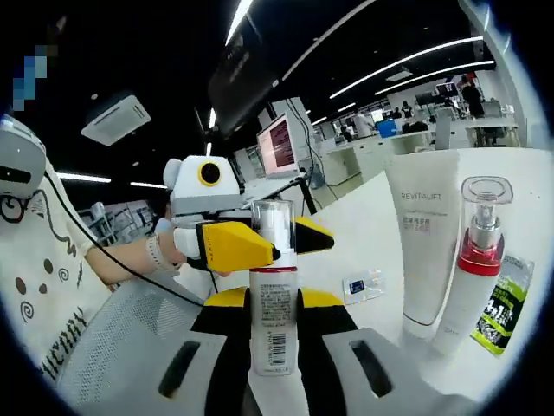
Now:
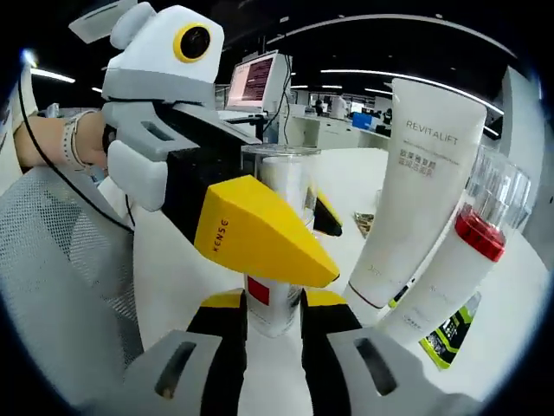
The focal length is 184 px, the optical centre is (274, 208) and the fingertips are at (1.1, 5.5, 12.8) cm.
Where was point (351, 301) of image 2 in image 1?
[409, 325]
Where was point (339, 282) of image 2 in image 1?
[395, 315]
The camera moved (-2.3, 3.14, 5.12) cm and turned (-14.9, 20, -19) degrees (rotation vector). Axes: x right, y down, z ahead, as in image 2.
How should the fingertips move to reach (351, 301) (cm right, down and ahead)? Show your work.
Match in image 1: (409, 325)
Lens distortion: too large to triangulate
Depth ≈ 13.5 cm
Right of the camera ≈ 6.8 cm
Down from the camera ≈ 8.1 cm
From the fingertips = (right, down, depth) - fingertips = (6.8, 8.1, 13.5) - (1.1, 5.5, 12.8) = (5.7, 2.6, 0.7) cm
Between the fingers? no
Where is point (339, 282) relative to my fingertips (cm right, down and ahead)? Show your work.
Match in image 1: (395, 315)
Lens distortion: too large to triangulate
Depth ≈ 17.4 cm
Right of the camera ≈ 6.9 cm
Down from the camera ≈ 7.9 cm
From the fingertips = (right, down, depth) - fingertips = (6.9, 7.9, 17.4) - (1.1, 5.5, 12.8) = (5.8, 2.4, 4.6) cm
Between the fingers? no
